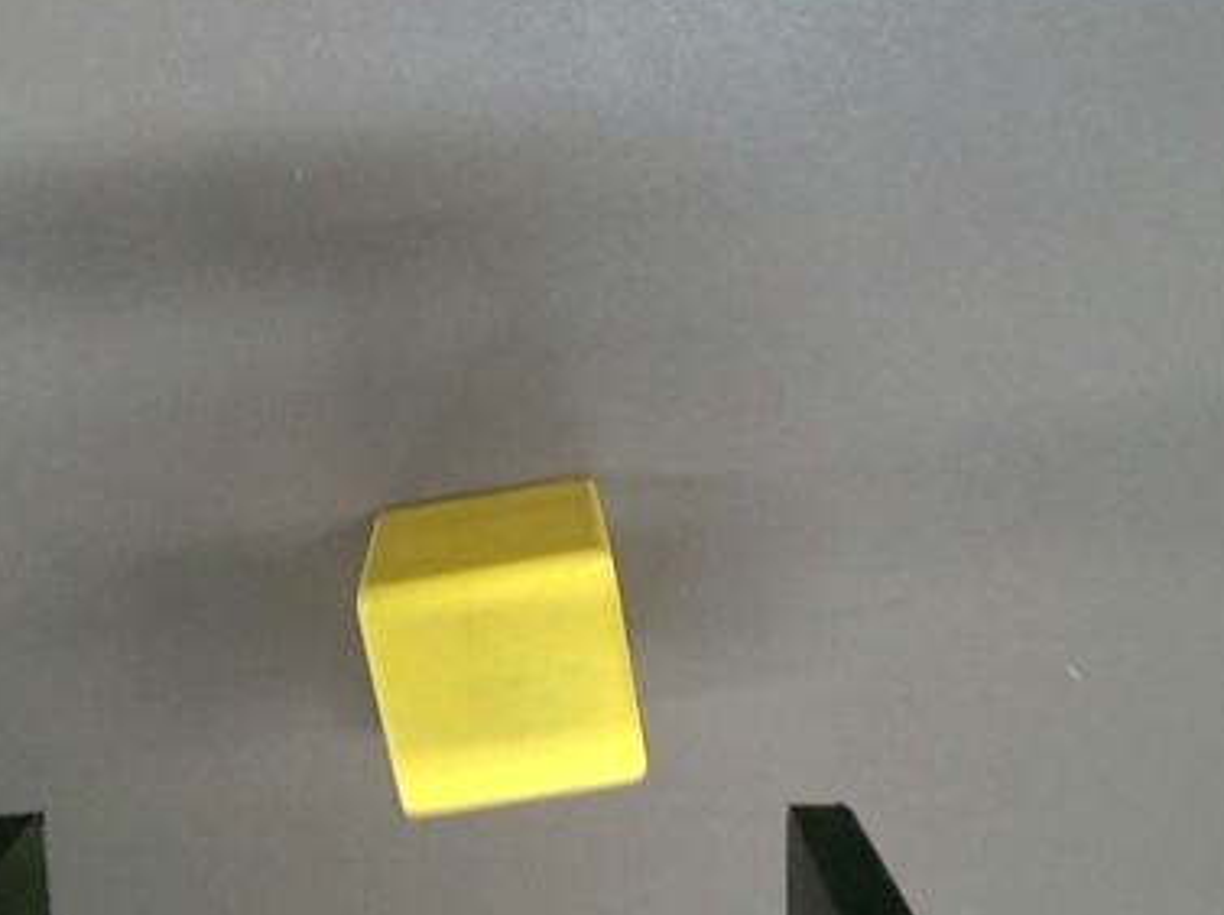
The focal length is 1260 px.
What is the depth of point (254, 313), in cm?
27.4
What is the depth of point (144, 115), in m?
0.26
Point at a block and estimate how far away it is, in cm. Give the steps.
Pixel: (501, 647)
Opposite edges: (470, 497), (524, 801)
Apparent size = sqrt((524 - 470)^2 + (801 - 497)^2) = 309 px
Actual size: about 6.5 cm
Depth = focal length * actual size / apparent size = 1260 * 6.5 / 309 = 26.5 cm
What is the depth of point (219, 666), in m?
0.29
